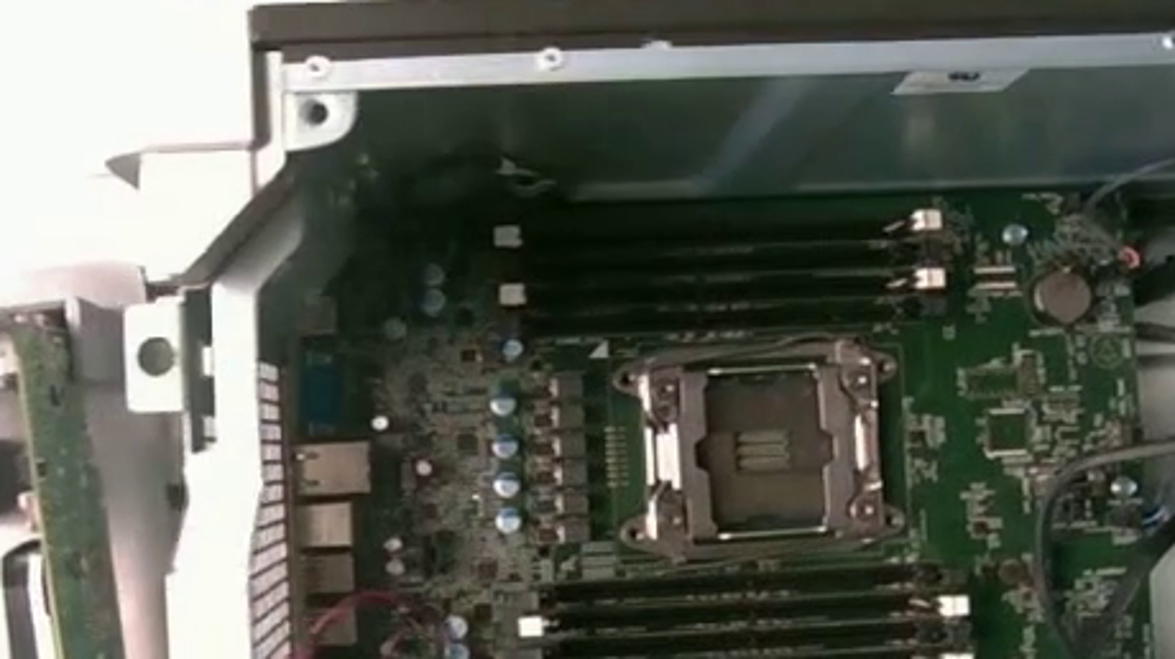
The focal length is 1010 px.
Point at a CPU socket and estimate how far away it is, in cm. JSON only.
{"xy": [762, 432], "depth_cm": 36.4}
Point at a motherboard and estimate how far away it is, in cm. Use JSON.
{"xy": [670, 481], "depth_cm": 36.0}
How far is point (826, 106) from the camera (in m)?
0.274
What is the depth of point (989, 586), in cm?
36.8
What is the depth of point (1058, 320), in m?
0.366
